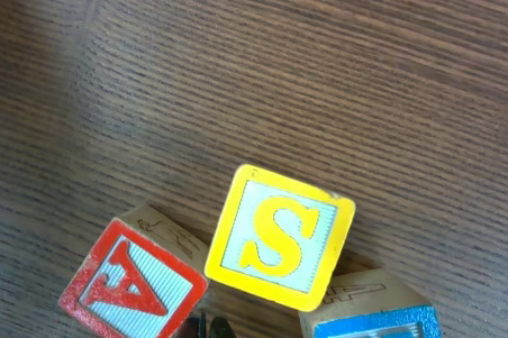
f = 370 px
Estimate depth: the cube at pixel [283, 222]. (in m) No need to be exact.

I'd estimate 0.09 m.

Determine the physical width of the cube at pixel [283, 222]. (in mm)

Somewhere near 30 mm.

